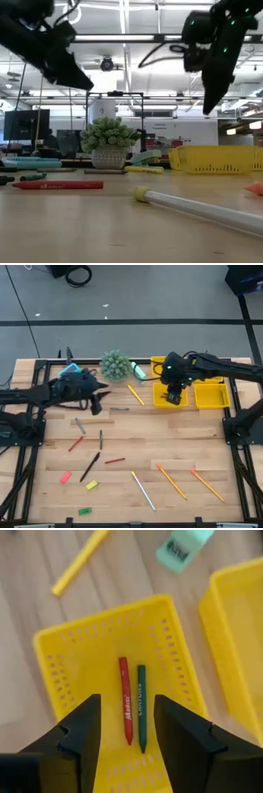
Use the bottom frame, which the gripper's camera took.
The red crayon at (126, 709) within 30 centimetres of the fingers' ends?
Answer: Yes.
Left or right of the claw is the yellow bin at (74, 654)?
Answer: left
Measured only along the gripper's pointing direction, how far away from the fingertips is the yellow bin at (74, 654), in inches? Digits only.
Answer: 5.0
